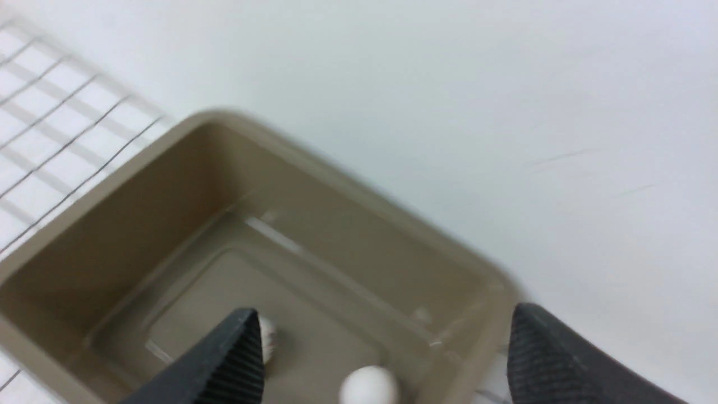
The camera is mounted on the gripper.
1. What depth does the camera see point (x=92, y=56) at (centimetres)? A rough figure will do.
About 55 centimetres.
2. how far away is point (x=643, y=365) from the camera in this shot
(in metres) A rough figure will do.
I'd estimate 0.35 metres.
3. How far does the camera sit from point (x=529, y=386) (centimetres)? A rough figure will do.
Maybe 11 centimetres.
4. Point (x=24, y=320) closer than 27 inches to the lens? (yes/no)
yes
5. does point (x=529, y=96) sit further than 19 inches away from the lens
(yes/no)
no
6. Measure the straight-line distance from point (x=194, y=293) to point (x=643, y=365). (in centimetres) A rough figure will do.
About 34 centimetres.
